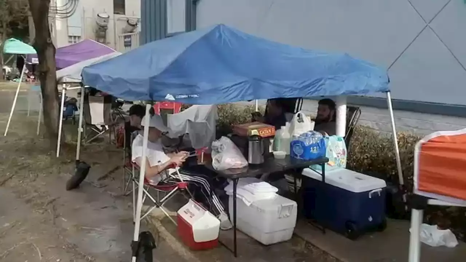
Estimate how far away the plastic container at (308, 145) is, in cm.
462.1
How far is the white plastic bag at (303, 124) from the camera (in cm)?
498.8
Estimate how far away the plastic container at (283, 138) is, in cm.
489.8
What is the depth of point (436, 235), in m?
4.574
